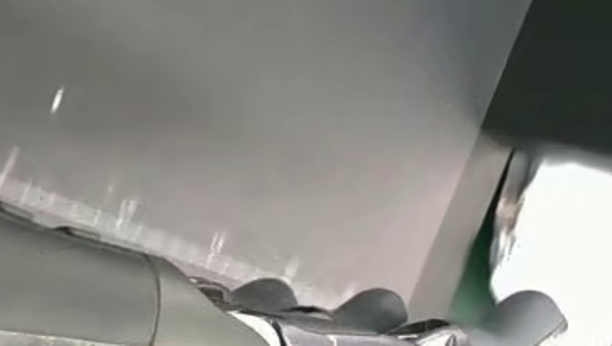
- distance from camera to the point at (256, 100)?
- 324 mm.
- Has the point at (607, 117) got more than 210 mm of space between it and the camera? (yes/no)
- Yes.
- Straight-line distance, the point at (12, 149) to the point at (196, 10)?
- 87 mm.
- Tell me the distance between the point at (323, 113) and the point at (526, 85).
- 146 mm.
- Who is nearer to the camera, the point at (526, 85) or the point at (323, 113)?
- The point at (323, 113).
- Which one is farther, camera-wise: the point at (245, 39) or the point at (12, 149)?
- The point at (245, 39).
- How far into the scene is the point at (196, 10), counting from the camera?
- 296 mm.
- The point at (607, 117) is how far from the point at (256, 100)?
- 198 mm.
